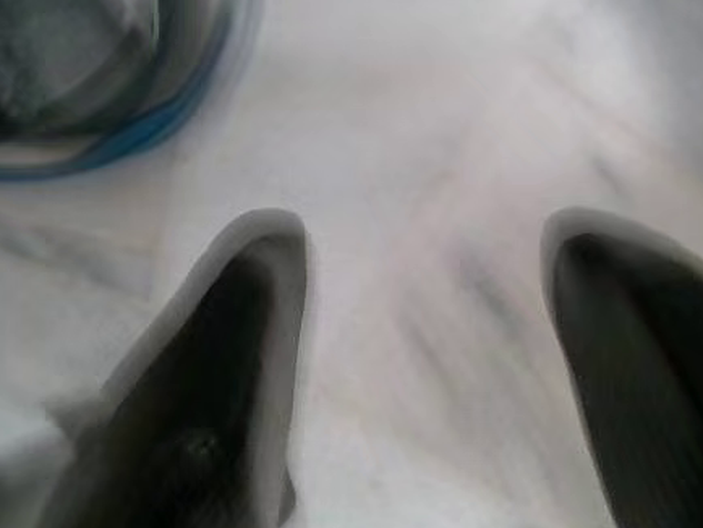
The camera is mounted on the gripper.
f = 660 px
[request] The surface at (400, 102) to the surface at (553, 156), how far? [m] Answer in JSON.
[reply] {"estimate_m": 0.168}
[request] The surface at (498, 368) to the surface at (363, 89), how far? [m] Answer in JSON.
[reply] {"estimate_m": 0.315}
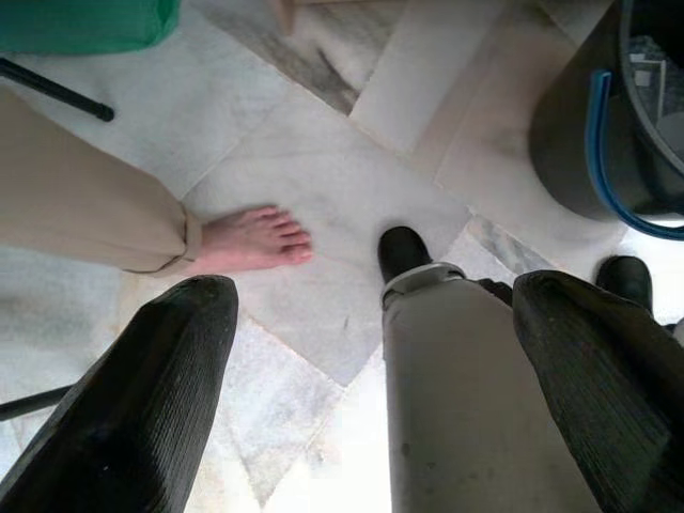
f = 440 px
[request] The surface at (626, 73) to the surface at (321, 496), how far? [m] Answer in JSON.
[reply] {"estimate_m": 0.628}
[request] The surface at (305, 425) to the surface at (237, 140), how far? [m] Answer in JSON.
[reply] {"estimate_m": 0.436}
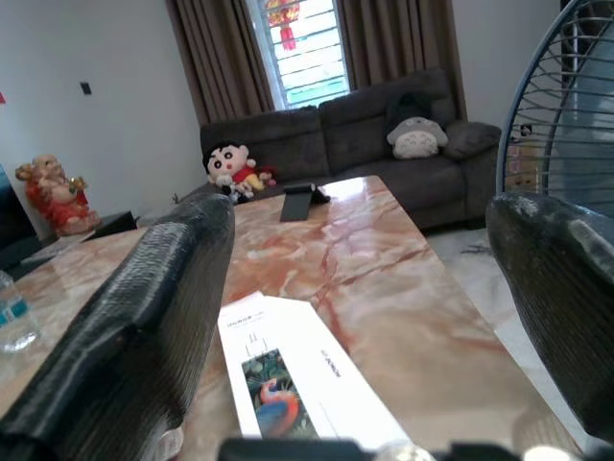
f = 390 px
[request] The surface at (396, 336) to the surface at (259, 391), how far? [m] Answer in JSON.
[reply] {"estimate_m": 0.144}
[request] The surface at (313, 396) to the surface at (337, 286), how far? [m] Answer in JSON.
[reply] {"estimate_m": 0.212}
